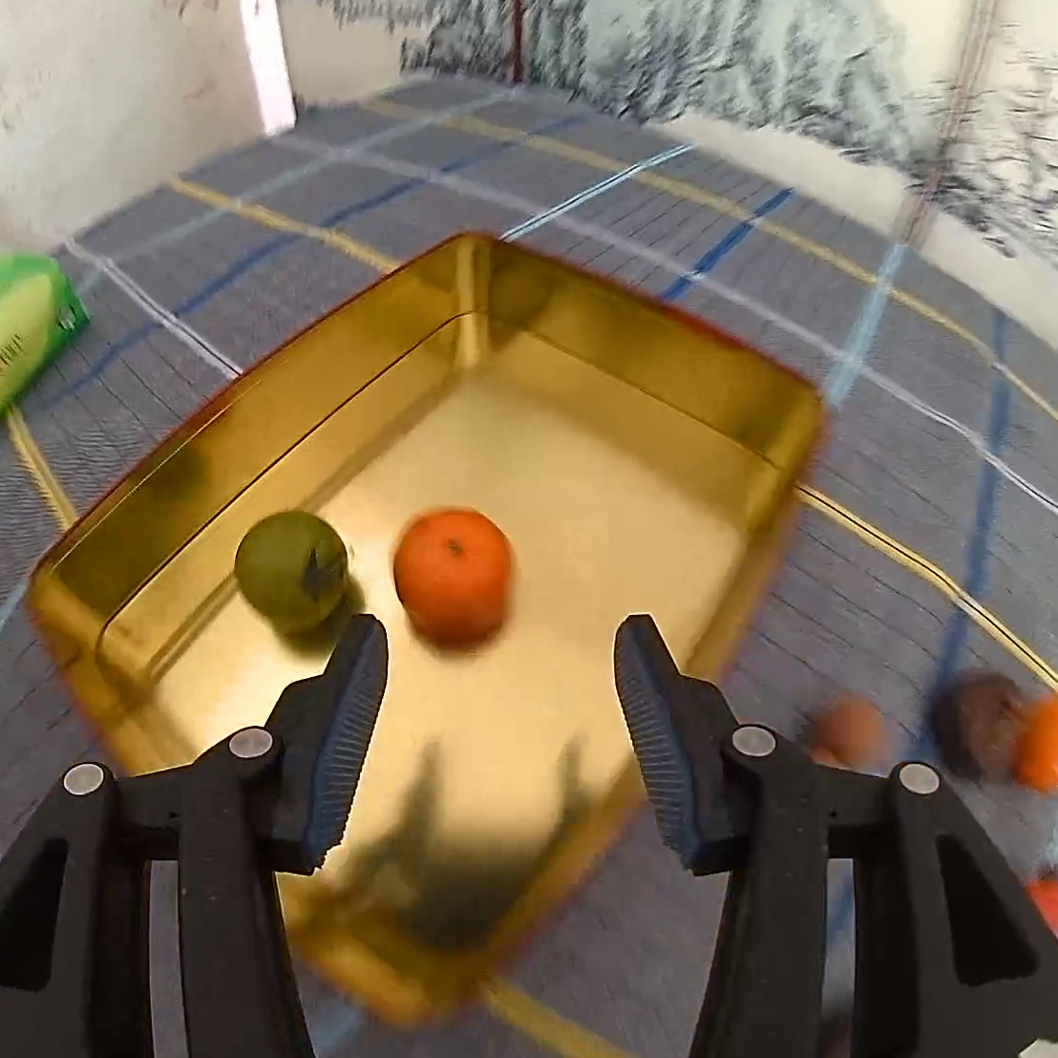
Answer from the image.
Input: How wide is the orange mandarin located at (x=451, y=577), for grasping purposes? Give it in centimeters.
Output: Roughly 3.8 cm
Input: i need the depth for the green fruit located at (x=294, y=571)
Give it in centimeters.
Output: Roughly 16.9 cm
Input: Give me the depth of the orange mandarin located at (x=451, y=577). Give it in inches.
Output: Roughly 6.8 in
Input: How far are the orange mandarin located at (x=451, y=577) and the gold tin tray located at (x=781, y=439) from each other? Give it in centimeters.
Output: Roughly 14.3 cm
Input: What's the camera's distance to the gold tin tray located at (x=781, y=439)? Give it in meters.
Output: Roughly 0.216 m
